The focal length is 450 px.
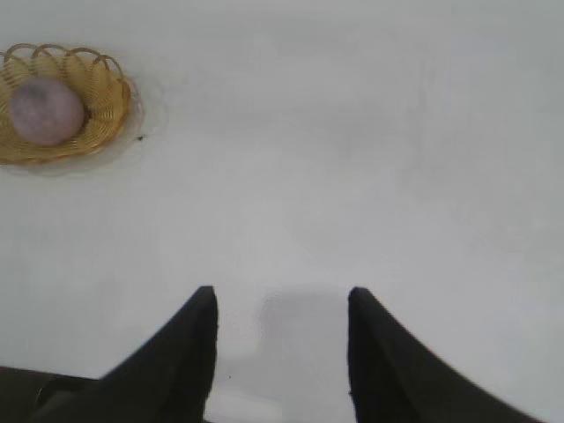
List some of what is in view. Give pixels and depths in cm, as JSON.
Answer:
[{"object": "basket", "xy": [106, 98], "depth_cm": 45.6}, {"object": "peach", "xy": [46, 109], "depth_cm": 41.4}]

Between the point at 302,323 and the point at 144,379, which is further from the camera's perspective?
the point at 302,323

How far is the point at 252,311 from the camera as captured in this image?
414mm

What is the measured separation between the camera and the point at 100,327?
417mm

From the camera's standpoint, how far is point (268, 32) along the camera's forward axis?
48.1 cm

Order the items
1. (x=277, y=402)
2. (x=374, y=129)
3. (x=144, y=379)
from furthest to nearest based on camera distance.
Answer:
1. (x=374, y=129)
2. (x=277, y=402)
3. (x=144, y=379)

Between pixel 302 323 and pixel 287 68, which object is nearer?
pixel 302 323

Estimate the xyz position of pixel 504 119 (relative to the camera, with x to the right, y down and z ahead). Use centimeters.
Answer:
(22.1, -8.3, 45.1)

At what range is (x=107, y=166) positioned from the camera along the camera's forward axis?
0.46 metres

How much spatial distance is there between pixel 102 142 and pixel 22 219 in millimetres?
112

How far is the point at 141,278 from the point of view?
1.398ft

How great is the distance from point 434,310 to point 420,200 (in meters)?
0.10

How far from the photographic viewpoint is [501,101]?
456 mm

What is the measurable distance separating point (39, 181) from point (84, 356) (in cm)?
17.7

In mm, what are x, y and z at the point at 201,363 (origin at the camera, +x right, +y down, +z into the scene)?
(-18, 36, 100)

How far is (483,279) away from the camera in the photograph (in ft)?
1.36

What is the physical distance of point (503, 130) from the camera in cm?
44.8

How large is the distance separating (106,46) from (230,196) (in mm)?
216
